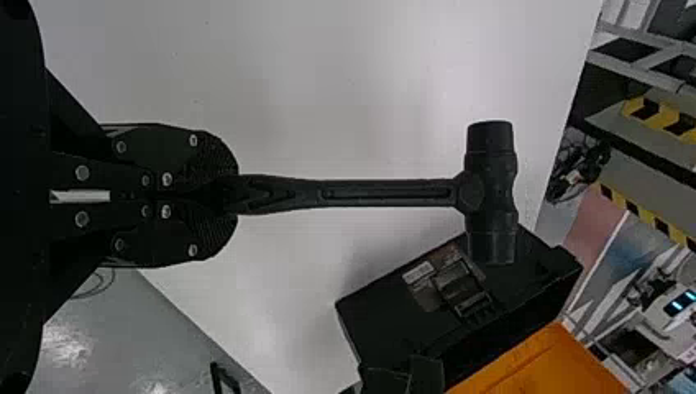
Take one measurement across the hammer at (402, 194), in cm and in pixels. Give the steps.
Actual size ≈ 13.8 cm
Edges: (227, 199), (511, 191)
Apparent size = √((511 − 227)² + (199 − 191)²) = 284 px
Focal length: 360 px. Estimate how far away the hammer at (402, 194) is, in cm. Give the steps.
Distance = focal length × actual size ÷ apparent size = 360 × 13.8 ÷ 284 = 17.5 cm
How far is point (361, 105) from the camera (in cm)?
35.4
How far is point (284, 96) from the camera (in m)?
0.31
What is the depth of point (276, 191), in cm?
17.6
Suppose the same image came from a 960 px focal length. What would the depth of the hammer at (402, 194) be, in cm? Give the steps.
Distance = focal length × actual size ÷ apparent size = 960 × 13.8 ÷ 284 = 46.6 cm
